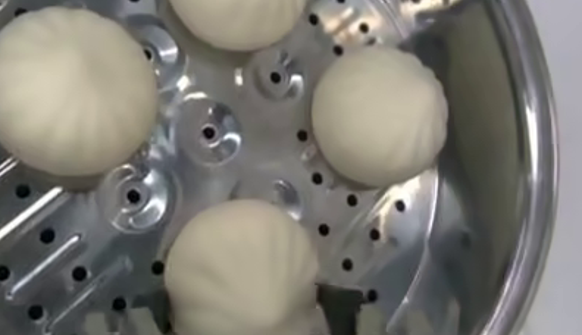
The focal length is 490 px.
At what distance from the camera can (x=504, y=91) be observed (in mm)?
250

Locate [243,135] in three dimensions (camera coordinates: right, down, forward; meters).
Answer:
(-0.026, -0.016, 0.254)

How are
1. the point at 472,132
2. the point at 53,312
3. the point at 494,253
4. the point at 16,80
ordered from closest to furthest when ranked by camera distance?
1. the point at 16,80
2. the point at 53,312
3. the point at 494,253
4. the point at 472,132

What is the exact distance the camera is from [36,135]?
18.1 centimetres

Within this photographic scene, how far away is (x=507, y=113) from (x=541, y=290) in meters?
0.300

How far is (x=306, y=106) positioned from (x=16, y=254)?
0.163 m

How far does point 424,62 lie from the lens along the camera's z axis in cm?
28.1

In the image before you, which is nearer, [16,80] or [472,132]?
[16,80]

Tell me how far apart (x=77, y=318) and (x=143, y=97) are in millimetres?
104

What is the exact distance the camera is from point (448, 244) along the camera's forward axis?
268 mm

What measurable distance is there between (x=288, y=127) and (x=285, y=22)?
5.3 cm

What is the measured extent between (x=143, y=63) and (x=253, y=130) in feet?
0.225

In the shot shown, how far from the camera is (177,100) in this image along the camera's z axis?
0.801 ft

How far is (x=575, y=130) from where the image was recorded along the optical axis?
1.613 feet

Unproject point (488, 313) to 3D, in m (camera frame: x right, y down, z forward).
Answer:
(0.084, 0.063, 0.218)

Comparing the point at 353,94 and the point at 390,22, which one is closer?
the point at 353,94

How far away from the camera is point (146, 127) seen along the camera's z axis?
0.214 metres

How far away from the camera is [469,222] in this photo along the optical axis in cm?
26.1

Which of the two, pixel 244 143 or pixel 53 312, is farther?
pixel 244 143

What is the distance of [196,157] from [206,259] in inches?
2.06

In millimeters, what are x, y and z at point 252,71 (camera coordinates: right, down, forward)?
(-22, -51, 261)

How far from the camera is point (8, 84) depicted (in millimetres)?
178

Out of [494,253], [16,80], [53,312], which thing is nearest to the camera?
[16,80]
